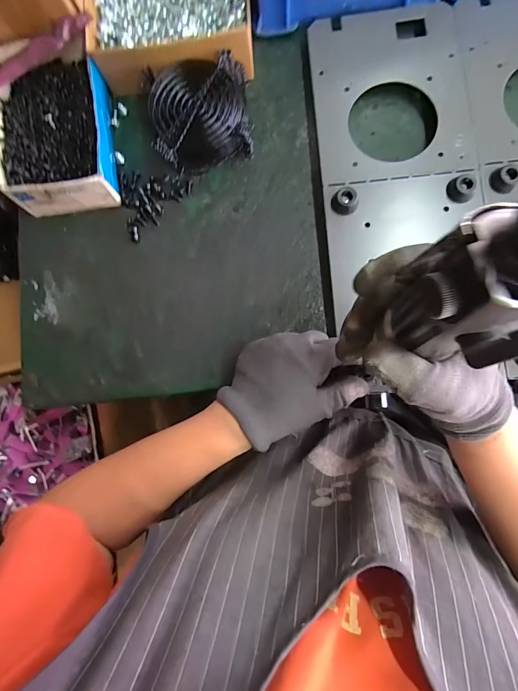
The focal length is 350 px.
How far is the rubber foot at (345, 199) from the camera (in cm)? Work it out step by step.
Endpoints: (344, 186), (344, 215)
True size: about 2.8 cm
Apparent size = 215 - 186 = 29 px
Depth = focal length * true size / apparent size = 350 * 2.8 / 29 = 33.8 cm
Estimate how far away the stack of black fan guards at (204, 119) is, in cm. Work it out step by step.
Endpoints: (190, 61), (208, 169)
True size: about 11.2 cm
Apparent size = sqrt((208 - 190)^2 + (169 - 61)^2) = 109 px
Depth = focal length * true size / apparent size = 350 * 11.2 / 109 = 36.0 cm
